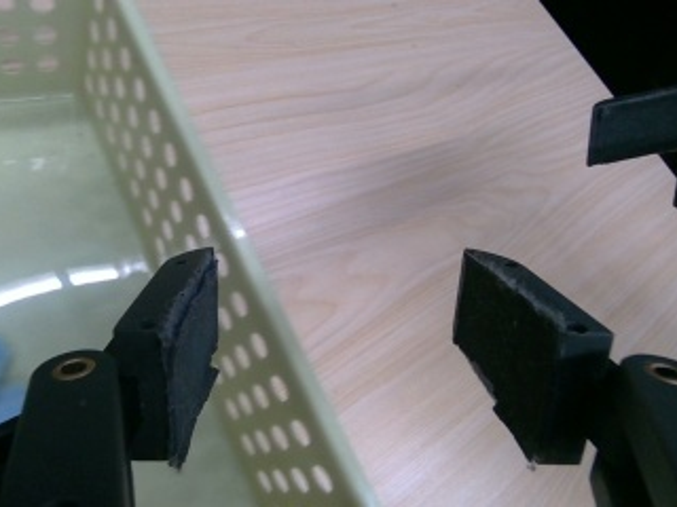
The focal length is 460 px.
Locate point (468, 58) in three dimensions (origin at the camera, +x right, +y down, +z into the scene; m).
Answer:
(0.115, -0.175, 0.421)

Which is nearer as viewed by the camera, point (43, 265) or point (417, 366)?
point (43, 265)

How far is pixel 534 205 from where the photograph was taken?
0.37 m

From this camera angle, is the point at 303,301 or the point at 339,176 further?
the point at 339,176

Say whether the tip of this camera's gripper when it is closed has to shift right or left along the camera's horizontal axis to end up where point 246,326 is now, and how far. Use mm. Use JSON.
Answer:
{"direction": "left", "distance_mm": 31}

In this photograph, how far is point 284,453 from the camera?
0.515ft

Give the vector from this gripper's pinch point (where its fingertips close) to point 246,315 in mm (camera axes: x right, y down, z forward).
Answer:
(-30, 13, 37)

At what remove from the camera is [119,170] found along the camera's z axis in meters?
0.21

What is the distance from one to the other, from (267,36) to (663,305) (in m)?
0.38

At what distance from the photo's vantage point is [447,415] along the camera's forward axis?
256 millimetres

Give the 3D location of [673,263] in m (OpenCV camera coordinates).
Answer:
(0.299, 0.009, 0.436)

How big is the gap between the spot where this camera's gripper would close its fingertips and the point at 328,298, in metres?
0.14

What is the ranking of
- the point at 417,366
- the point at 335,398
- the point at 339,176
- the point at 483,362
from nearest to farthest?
the point at 483,362 → the point at 335,398 → the point at 417,366 → the point at 339,176

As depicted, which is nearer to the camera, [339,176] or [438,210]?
[339,176]

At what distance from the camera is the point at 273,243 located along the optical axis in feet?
0.82

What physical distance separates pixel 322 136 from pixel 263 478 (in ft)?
0.67

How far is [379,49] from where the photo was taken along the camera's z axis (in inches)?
14.37

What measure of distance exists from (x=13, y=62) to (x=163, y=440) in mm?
207

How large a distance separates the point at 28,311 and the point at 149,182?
2.88 inches

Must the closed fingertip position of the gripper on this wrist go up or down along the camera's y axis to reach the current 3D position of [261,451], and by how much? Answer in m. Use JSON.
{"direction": "down", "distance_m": 0.068}

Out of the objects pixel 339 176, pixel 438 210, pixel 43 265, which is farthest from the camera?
pixel 438 210

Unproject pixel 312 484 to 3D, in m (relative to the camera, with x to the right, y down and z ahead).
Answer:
(-0.009, 0.075, 0.148)

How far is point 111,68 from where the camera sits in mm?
184

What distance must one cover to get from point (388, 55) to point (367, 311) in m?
0.22

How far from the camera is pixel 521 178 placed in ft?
1.25

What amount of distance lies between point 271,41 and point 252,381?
245mm

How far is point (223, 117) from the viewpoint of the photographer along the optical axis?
0.27m
